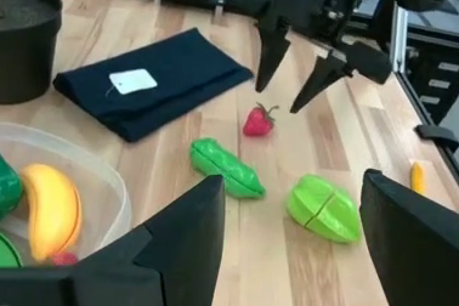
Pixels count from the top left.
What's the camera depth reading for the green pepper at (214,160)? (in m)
about 0.391 m

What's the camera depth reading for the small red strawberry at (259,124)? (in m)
about 0.458 m

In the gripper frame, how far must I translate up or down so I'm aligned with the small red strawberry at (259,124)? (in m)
down 0.104 m

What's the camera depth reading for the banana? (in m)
about 0.309 m

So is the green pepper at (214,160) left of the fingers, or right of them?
left

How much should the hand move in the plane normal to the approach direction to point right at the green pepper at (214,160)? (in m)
left 0.050 m, down 0.114 m

